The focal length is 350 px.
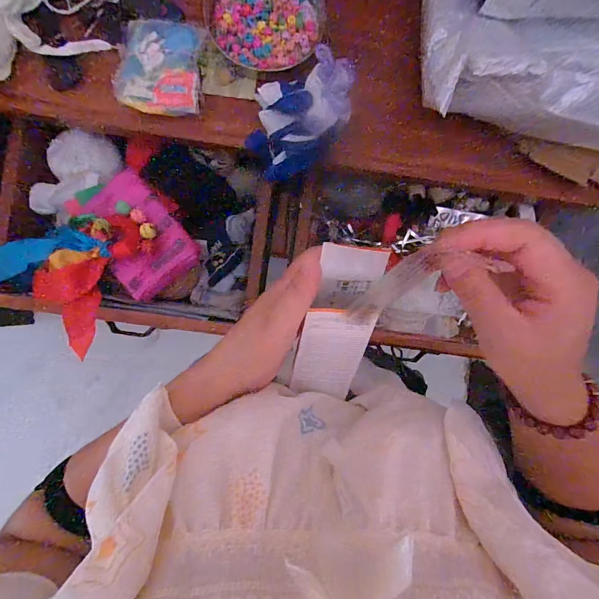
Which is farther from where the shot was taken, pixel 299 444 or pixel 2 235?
pixel 2 235

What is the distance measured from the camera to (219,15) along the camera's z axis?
408 mm

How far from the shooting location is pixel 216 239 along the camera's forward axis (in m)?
0.483

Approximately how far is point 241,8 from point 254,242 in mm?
273

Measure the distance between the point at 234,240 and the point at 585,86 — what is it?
42.6cm

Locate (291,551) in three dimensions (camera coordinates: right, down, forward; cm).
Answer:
(-0.4, 13.0, 18.1)

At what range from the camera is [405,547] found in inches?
7.49

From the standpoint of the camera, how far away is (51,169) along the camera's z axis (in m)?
0.484

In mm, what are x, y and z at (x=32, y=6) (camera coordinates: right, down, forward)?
(-296, -325, 388)

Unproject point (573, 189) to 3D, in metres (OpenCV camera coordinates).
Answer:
(0.350, -0.141, 0.447)

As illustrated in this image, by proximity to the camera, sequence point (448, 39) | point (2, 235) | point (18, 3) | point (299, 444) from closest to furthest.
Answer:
point (299, 444)
point (448, 39)
point (18, 3)
point (2, 235)

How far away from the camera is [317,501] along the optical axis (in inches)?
8.14

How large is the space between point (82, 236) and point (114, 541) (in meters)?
0.366

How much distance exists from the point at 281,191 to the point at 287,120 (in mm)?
109

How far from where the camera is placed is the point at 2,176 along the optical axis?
0.448 metres

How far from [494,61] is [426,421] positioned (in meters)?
0.342

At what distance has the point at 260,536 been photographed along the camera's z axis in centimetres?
18.3

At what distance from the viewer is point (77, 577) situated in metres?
0.151

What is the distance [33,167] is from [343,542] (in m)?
0.562

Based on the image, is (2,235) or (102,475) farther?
(2,235)

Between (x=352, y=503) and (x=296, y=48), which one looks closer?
(x=352, y=503)

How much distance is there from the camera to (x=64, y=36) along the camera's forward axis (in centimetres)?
39.6

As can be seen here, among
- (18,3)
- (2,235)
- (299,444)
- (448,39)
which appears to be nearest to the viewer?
(299,444)
